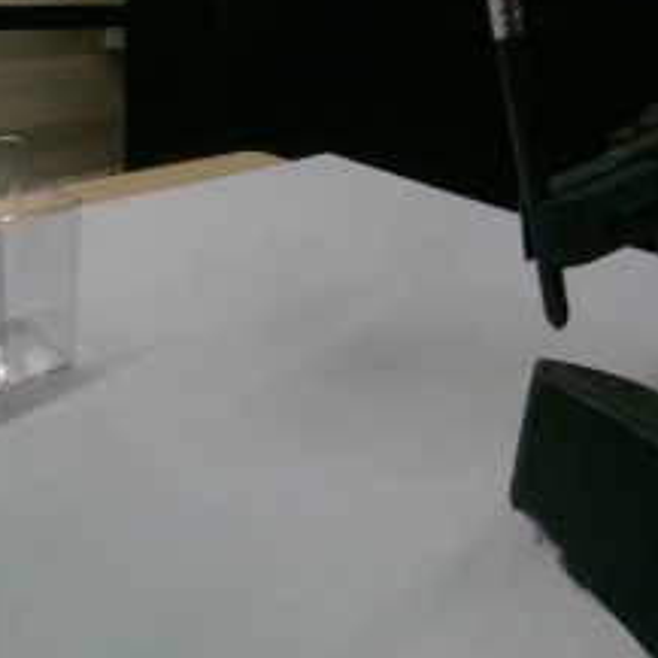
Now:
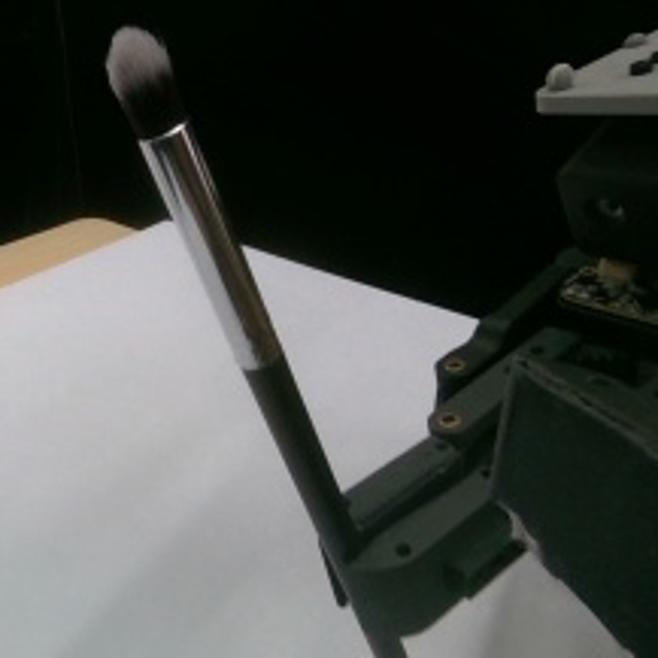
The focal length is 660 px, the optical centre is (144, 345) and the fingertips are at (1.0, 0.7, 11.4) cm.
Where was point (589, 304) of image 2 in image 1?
out of view
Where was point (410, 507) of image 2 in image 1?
[587, 182]
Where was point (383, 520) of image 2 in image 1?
[568, 188]
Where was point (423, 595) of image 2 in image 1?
[590, 232]
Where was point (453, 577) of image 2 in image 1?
[615, 217]
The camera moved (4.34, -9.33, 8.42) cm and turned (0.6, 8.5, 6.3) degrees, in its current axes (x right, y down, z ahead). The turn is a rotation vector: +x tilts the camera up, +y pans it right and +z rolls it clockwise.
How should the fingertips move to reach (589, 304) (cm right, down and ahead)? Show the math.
Same point in image 1: out of view, so can't triangulate
Depth ≈ 16.6 cm
Right of the camera = (x − centre x) × depth / focal length = (589 − 144) × 16.6 / 660 = 11.2 cm
Down from the camera = (y − centre y) × depth / focal length = (304 − 345) × 16.6 / 660 = -1.0 cm
From the fingertips = (right, down, depth) − fingertips = (11.2, -1.0, 16.6) − (1.0, 0.7, 11.4) = (10.2, -1.7, 5.2) cm
Would closing now pinch that exact spot? no
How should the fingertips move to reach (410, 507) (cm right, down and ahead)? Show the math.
Same point in image 1: (587, 182)
Lens distortion: small
Without the rotation = (587, 182) rotated by (-0.6, -8.5, -6.3) degrees = (438, 163)
Shift in y = 163 − 507 = -344 px
Pixels from centre = 163 − 345 = -182 px
Depth = (focal length × move down − pixels from centre × move ahead) / shift = (660 × (-9.33) − (-182) × 8.42) / (-344) = (-6157.8 − (-1532.44)) / (-344) = -4625.36 / (-344) = 13.4 cm
Right of the camera = (x − centre x) × depth / focal length = (410 − 144) × 13.4 / 660 = 5.4 cm
Down from the camera = (y − centre y) × depth / focal length = (507 − 345) × 13.4 / 660 = 3.3 cm
From the fingertips = (right, down, depth) − fingertips = (5.4, 3.3, 13.4) − (1.0, 0.7, 11.4) = (4.4, 2.6, 2.0) cm
Would closing now pinch that exact spot? no
